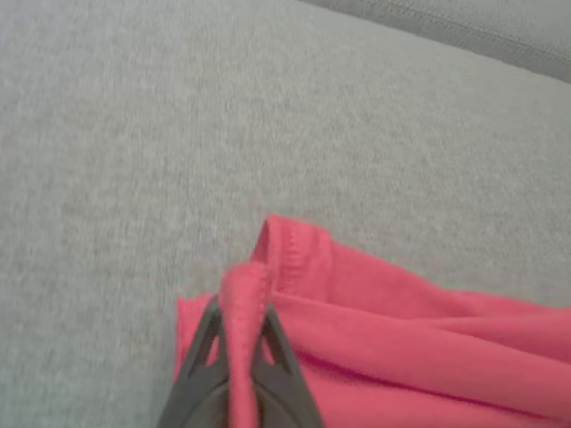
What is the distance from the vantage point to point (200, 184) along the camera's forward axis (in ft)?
0.55

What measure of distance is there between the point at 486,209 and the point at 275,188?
10.2cm

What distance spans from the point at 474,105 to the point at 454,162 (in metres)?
0.07

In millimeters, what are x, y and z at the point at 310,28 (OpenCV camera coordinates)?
(14, -110, 285)

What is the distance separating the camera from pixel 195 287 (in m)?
0.14

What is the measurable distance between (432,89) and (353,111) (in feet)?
0.24

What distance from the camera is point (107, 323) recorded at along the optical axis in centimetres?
12.1

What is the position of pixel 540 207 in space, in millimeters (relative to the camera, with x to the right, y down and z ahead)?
(123, -3, 228)

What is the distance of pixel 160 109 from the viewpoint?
18.7 centimetres

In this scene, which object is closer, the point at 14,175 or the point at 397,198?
the point at 14,175

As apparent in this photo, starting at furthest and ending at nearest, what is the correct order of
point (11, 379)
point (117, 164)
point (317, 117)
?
point (317, 117)
point (117, 164)
point (11, 379)

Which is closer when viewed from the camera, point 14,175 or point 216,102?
point 14,175

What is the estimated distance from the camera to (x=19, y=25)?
0.644ft

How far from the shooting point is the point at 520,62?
54.1cm

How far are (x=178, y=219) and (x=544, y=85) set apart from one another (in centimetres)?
31.8

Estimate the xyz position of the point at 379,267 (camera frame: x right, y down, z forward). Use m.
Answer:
(0.030, 0.017, 0.144)

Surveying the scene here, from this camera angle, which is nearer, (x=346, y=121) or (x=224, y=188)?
(x=224, y=188)

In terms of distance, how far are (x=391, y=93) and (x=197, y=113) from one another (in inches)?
4.58

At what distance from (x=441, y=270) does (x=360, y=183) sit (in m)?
0.05

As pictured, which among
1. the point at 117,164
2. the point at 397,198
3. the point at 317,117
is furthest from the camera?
the point at 317,117

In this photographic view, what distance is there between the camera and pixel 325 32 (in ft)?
0.94

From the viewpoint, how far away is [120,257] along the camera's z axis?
136mm

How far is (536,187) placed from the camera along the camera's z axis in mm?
239
